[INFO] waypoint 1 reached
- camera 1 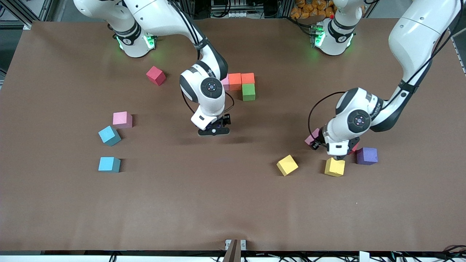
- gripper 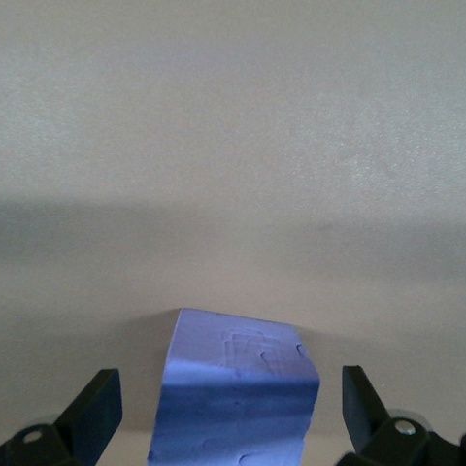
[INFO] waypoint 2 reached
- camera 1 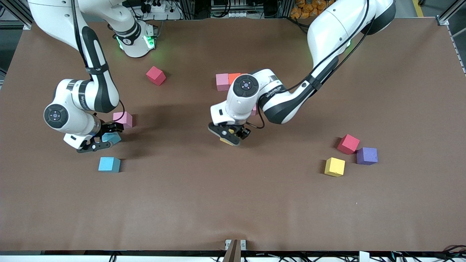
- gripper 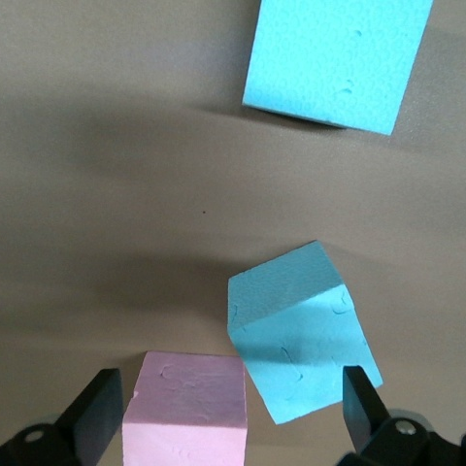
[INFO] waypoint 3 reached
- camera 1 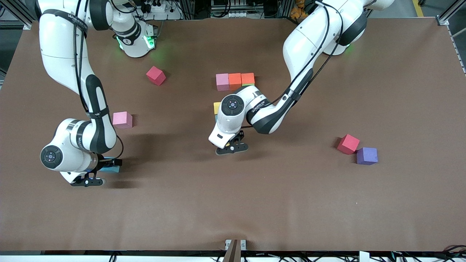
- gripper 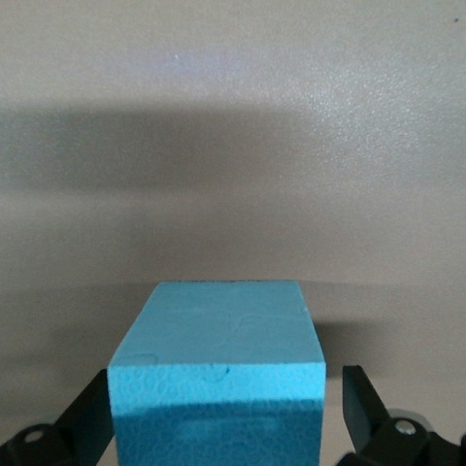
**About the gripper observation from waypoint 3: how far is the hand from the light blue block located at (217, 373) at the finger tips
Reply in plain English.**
The light blue block located at (217, 373) sits 67 millimetres from the gripper's fingertips.

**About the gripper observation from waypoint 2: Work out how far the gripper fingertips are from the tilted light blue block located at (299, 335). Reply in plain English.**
The distance from the fingertips to the tilted light blue block located at (299, 335) is 34 millimetres.

